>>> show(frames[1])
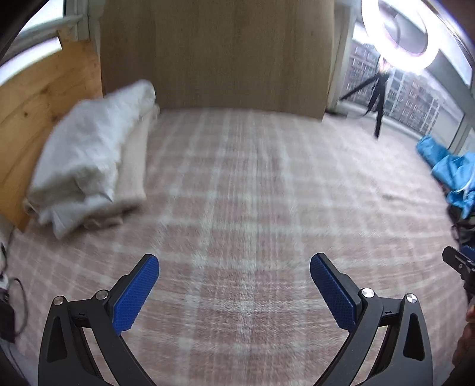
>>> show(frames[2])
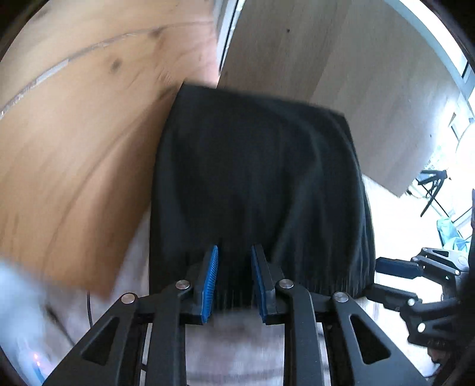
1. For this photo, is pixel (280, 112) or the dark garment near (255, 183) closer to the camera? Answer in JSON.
{"result": "dark garment near (255, 183)"}
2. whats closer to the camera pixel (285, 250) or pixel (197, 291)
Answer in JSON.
{"result": "pixel (197, 291)"}
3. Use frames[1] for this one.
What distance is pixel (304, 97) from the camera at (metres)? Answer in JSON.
{"result_m": 0.333}
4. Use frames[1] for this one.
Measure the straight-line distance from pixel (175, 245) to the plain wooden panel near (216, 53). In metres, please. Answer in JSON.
{"result_m": 0.358}
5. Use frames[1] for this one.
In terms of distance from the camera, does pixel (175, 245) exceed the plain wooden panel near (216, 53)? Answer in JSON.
{"result": false}
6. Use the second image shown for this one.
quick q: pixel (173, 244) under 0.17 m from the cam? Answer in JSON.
{"result": true}
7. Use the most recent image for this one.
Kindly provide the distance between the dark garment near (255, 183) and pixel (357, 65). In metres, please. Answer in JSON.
{"result_m": 0.353}
